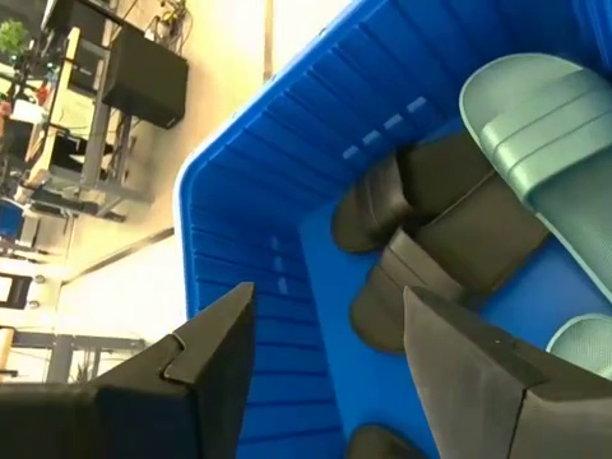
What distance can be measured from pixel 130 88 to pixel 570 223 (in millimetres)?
3608

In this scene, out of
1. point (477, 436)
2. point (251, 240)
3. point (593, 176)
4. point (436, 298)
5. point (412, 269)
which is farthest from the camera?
point (251, 240)

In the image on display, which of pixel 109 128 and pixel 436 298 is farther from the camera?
pixel 109 128

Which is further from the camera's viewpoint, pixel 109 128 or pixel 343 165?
pixel 109 128

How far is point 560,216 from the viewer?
34.2cm

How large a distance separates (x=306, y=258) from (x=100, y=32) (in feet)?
14.249

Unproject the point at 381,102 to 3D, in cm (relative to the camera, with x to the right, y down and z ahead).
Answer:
(8.3, -13.8, 45.2)

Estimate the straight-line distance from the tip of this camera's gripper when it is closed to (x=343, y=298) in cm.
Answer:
42.0

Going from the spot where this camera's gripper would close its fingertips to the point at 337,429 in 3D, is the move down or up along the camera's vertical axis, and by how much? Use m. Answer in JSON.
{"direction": "down", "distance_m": 0.209}

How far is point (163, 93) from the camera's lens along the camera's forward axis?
355.2cm

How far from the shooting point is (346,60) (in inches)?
15.57

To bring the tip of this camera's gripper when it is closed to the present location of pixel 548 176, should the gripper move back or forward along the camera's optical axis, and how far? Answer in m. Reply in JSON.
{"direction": "forward", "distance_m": 0.206}

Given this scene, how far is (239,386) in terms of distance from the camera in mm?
84

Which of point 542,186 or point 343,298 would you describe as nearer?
point 542,186

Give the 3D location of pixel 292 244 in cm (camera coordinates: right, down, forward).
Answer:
(-1.9, 2.0, 57.5)

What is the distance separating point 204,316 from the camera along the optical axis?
8.2 cm

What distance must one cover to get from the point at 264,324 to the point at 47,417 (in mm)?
448

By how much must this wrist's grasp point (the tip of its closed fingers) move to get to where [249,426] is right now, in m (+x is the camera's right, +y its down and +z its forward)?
(-0.063, 0.170, 0.285)

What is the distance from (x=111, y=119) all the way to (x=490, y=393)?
4231 millimetres

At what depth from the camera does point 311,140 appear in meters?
0.510

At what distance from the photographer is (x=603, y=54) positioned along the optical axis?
315mm

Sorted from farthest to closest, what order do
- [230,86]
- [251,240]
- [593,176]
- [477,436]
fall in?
1. [230,86]
2. [251,240]
3. [593,176]
4. [477,436]

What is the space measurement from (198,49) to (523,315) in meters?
4.035

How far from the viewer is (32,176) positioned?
305.7 cm

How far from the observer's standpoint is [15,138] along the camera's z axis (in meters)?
3.345

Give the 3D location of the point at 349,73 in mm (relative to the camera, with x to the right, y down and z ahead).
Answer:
(44, -155, 412)

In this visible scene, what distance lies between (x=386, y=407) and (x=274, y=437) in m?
0.127
